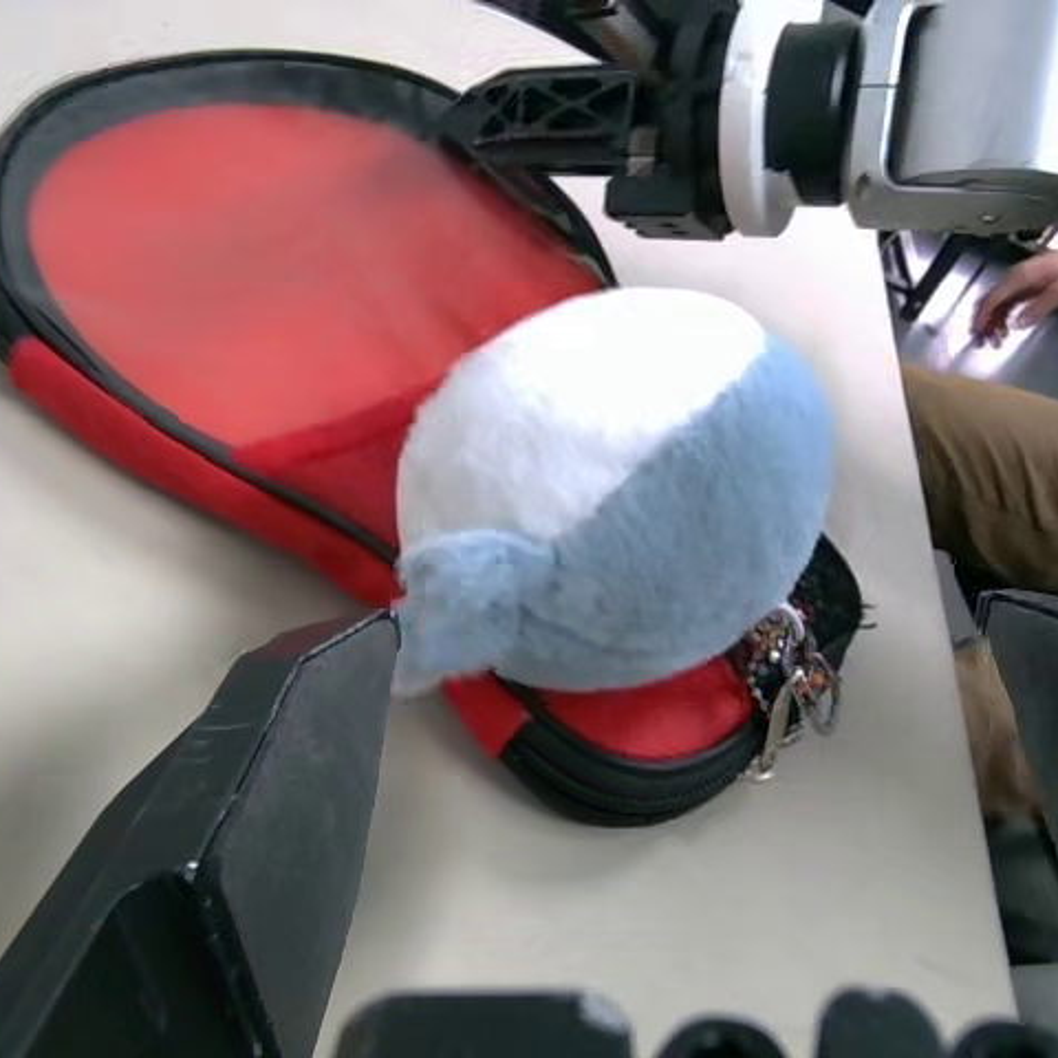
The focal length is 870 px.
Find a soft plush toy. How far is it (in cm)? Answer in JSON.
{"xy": [613, 483], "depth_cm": 13.7}
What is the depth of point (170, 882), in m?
0.06
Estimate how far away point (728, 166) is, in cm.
22.3
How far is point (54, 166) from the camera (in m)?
0.22
